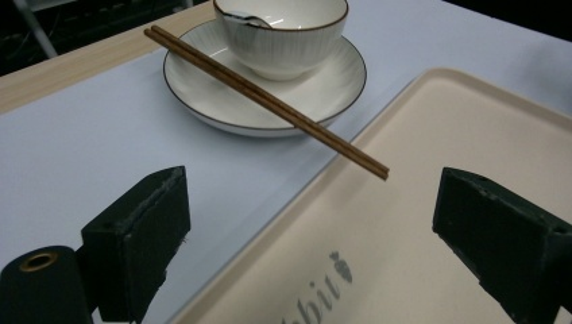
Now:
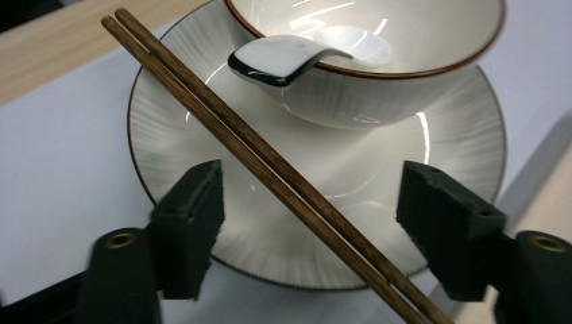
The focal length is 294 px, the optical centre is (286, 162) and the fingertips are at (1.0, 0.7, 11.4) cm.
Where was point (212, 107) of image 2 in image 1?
[210, 63]
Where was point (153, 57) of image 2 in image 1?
[174, 45]
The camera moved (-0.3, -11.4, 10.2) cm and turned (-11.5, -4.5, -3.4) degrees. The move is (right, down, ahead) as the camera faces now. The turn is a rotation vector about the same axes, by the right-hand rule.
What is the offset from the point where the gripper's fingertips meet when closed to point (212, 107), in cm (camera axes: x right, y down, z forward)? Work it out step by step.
In image 1: (210, 63)
Lens distortion: small
Without the rotation = (210, 63) rotated by (11.5, 4.5, 3.4) degrees = (236, -10)
Shift in y = -10 − 107 = -117 px
Pixels from centre = -10 − 162 = -172 px
Depth = (focal length × move down − pixels from centre × move ahead) ÷ shift = (294 × (-11.4) − (-172) × 10.2) ÷ (-117) = (-3351.6 − (-1754.4)) ÷ (-117) = -1597.2 ÷ (-117) = 13.7 cm
Right of the camera = (x − centre x) × depth ÷ focal length = (212 − 286) × 13.7 ÷ 294 = -3.4 cm
Down from the camera = (y − centre y) × depth ÷ focal length = (107 − 162) × 13.7 ÷ 294 = -2.6 cm
Offset = (right, down, depth) − fingertips = (-3.4, -2.6, 13.7) − (1.0, 0.7, 11.4) = (-4.4, -3.3, 2.3) cm
Between the fingers? no
